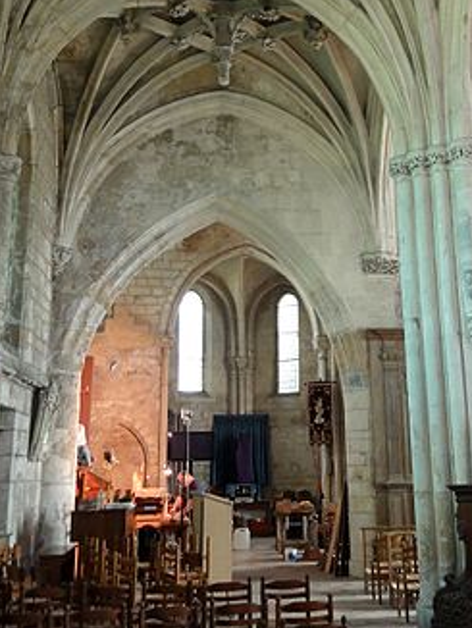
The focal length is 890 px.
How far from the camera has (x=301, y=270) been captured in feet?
63.1

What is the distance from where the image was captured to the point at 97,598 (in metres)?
9.20

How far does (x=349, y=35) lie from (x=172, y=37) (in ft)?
16.5

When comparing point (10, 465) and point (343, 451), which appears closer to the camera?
point (10, 465)

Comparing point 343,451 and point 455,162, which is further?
point 343,451

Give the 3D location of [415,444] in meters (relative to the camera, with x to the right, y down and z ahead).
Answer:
(2.24, 1.61, 11.26)

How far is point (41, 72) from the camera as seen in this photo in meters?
12.7

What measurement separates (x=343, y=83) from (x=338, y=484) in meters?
8.41

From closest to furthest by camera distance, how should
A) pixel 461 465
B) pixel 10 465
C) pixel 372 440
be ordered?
pixel 461 465
pixel 10 465
pixel 372 440

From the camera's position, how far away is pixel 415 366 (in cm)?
1138

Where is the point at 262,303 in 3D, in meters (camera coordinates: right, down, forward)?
(0.94, -0.39, 31.14)

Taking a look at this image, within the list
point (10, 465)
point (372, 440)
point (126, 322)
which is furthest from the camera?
point (126, 322)

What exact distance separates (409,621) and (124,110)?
37.0 feet

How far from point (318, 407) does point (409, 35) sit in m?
10.8

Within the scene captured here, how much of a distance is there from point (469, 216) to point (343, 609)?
6.04 metres

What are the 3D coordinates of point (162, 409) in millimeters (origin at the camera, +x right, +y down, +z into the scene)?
(-2110, 2738, 26720)

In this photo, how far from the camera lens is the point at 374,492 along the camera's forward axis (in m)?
17.5

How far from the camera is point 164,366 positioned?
88.4ft

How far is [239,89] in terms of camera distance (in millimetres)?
18957

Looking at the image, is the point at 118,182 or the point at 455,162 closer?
the point at 455,162

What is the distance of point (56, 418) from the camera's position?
60.9 feet

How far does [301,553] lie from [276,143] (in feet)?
31.8

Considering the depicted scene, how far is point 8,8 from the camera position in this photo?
478 inches
